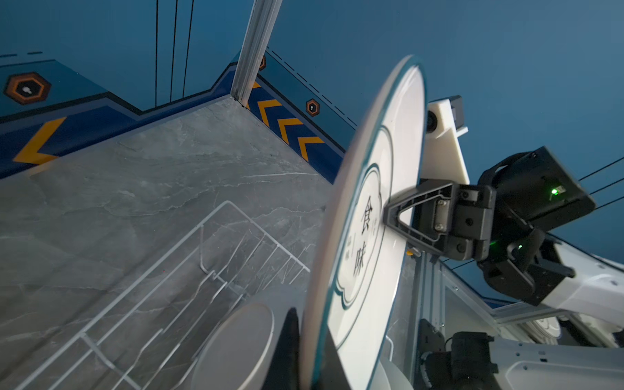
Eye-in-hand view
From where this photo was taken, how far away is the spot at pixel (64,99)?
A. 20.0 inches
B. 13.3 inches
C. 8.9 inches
B
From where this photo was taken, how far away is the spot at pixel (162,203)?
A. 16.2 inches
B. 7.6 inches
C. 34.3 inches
A
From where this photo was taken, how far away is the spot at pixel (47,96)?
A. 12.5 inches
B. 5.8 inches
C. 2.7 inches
A
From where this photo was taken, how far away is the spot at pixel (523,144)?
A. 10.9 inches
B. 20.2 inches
B
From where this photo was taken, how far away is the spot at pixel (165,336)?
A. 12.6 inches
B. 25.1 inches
A
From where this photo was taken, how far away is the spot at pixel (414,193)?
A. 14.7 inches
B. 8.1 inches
B
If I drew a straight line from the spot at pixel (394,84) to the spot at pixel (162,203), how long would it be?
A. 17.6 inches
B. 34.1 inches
A
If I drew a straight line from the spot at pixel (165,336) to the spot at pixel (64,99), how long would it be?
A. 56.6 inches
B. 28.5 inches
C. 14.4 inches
C
